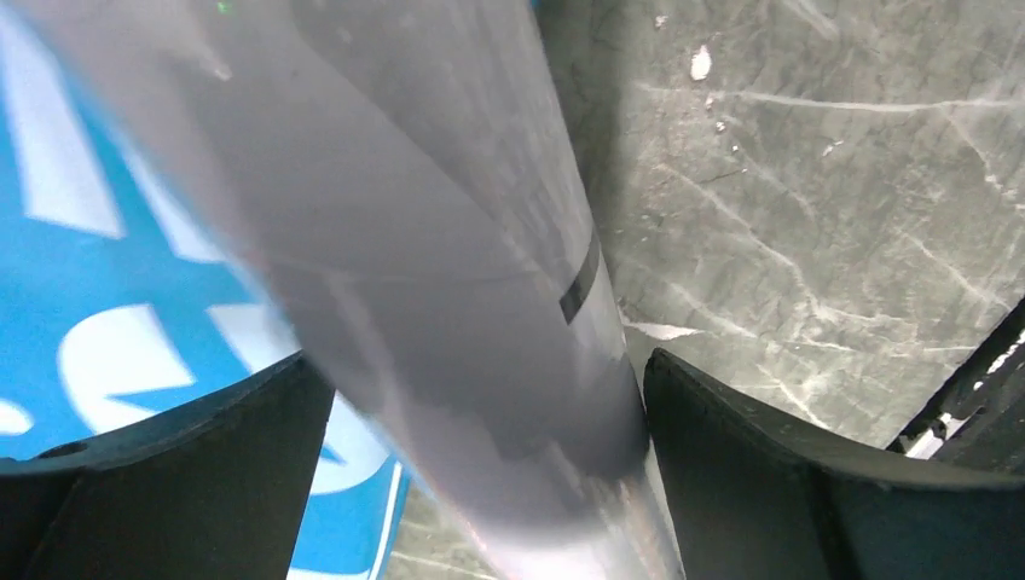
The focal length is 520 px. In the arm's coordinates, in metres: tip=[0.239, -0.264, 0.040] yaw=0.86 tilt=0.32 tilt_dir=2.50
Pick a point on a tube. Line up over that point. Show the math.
Tube: at (411, 242)
Going straight down, the gripper lands at: (489, 354)
Offset right in the picture ~ -0.013 m
Offset up in the picture ~ 0.048 m
Picture right, in the arm's axes = (cos(yaw), sin(yaw)) = (cos(0.86), sin(0.86)) = (0.652, 0.758)
Picture up, in the arm's axes = (-sin(yaw), cos(yaw)) = (-0.758, 0.652)
Move = offset right * picture right + offset up * picture up = -0.013 * (0.652, 0.758) + 0.048 * (-0.758, 0.652) = (-0.045, 0.021) m
Goal = tip + move = (0.239, -0.264) + (-0.045, 0.021) = (0.194, -0.243) m
Length of the move = sqrt((-0.045)**2 + 0.021**2) = 0.050 m
Lined up before the move (within 0.02 m)? 0.050 >= 0.02, so no
